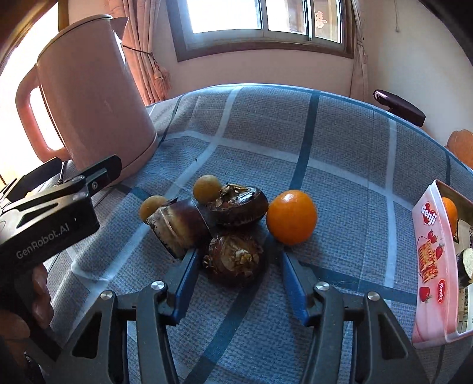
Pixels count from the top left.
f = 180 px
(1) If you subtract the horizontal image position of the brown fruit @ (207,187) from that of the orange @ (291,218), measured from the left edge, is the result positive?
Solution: yes
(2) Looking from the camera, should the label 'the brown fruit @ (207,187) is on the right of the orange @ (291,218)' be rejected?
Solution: yes
